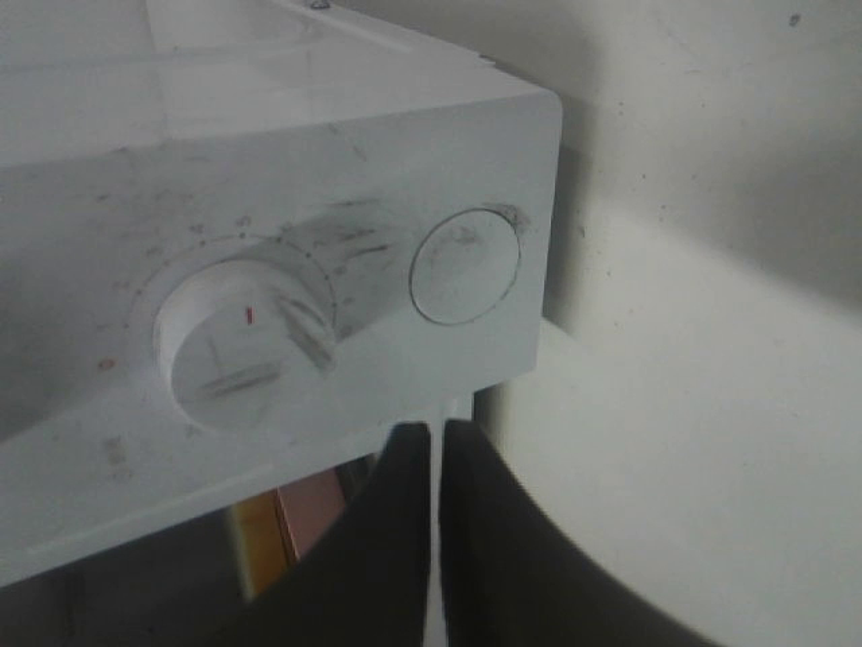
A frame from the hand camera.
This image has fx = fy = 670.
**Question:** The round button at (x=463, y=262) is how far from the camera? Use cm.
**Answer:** 18 cm

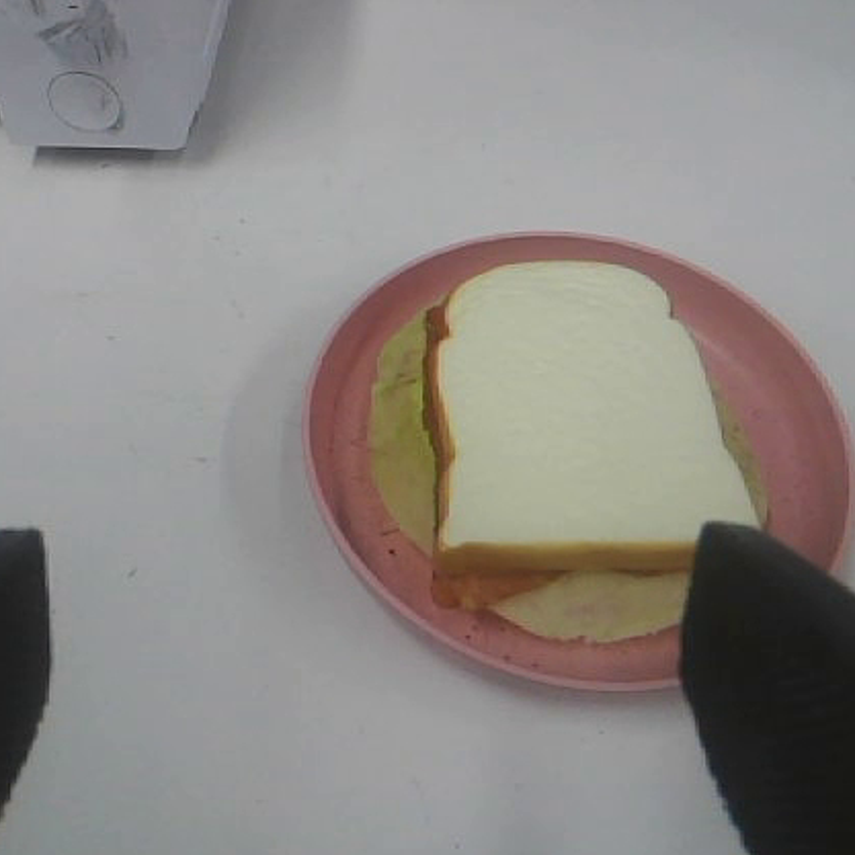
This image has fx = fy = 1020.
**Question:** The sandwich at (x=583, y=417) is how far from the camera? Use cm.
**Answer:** 37 cm

